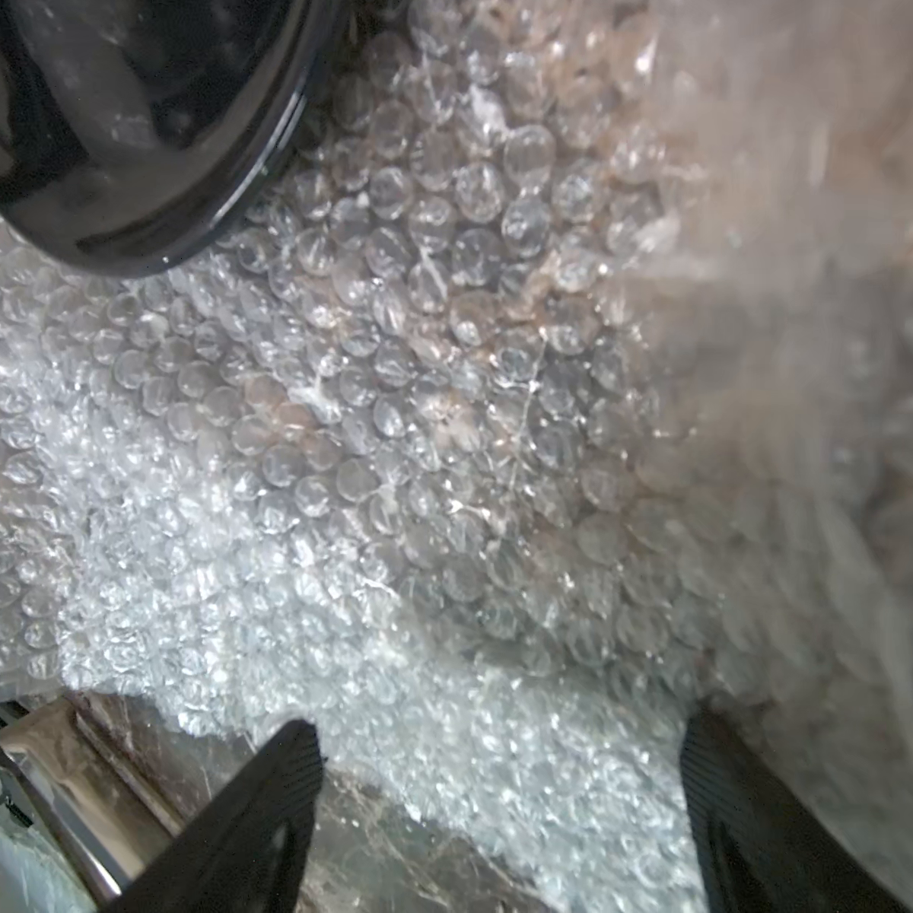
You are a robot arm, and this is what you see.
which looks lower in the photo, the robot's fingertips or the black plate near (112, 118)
The robot's fingertips are lower in the photo.
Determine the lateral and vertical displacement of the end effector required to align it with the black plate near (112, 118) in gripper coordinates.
Go 80 mm left and 98 mm up.
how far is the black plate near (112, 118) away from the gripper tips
About 139 mm from the black plate near (112, 118).
